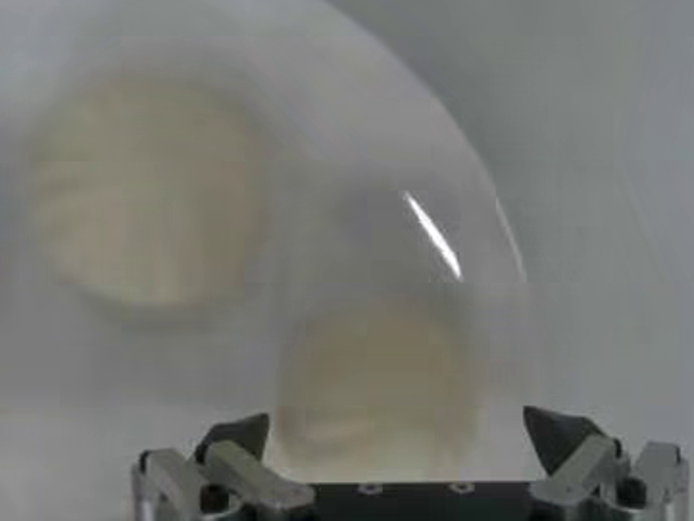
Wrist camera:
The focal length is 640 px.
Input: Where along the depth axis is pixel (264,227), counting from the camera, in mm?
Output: 242 millimeters
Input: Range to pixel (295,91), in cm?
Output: 24.0 centimeters
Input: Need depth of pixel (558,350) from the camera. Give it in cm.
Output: 29.0 centimeters
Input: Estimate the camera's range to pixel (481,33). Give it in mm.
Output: 286 millimeters
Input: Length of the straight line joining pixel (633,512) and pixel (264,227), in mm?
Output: 156 millimeters
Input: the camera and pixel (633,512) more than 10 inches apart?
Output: No
